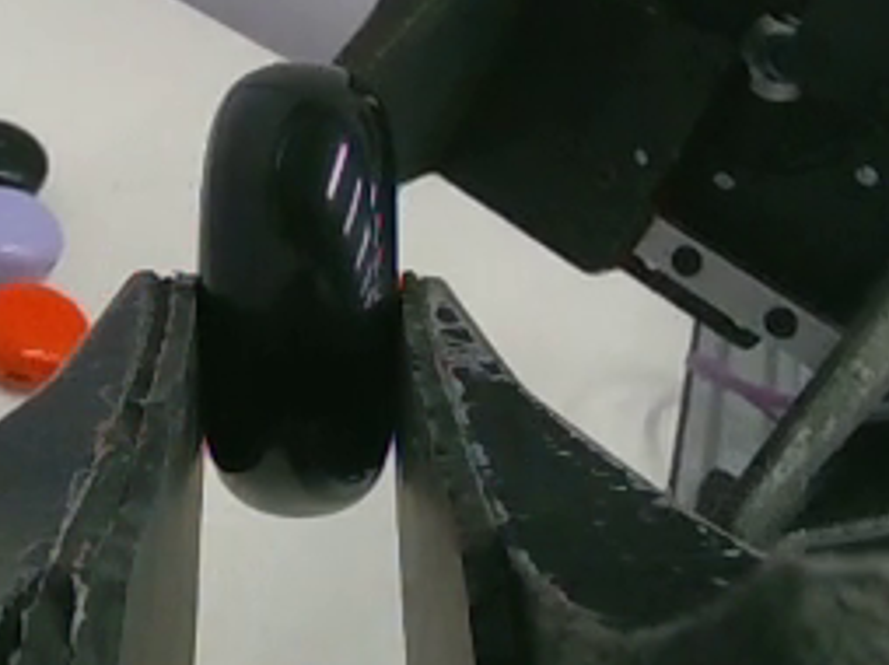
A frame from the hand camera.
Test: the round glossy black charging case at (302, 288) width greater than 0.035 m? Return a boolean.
False
